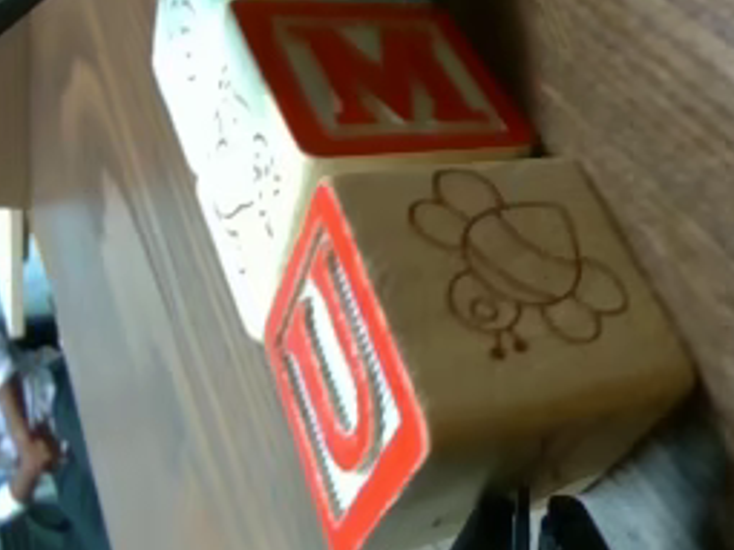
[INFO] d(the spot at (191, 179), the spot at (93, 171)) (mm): 148
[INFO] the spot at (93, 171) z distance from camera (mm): 391
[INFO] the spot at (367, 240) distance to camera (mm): 89
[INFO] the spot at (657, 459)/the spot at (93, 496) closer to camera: spot at (657, 459)
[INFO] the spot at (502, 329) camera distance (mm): 86
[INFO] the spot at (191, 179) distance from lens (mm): 257
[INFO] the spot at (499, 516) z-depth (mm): 86
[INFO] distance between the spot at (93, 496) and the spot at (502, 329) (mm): 2267
